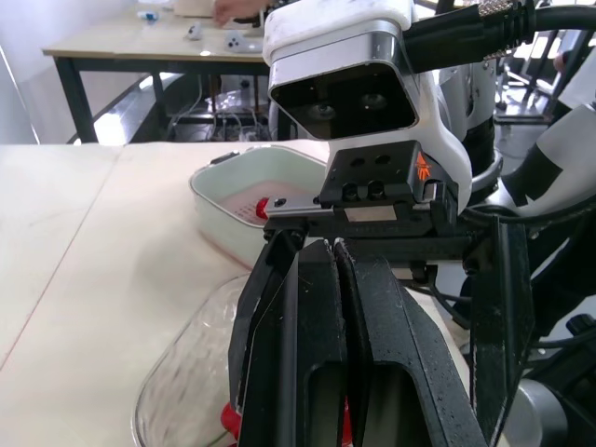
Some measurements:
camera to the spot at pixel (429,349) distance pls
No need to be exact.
It's roughly 0.06 metres from the lens.

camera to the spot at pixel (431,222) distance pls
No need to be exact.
It's roughly 0.13 metres from the lens.

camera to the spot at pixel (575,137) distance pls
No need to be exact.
It's roughly 0.26 metres from the lens.

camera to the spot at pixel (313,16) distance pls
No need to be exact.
It's roughly 0.11 metres from the lens.

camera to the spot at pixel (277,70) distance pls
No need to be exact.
It's roughly 0.11 metres from the lens.

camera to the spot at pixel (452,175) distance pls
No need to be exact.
It's roughly 0.14 metres from the lens.

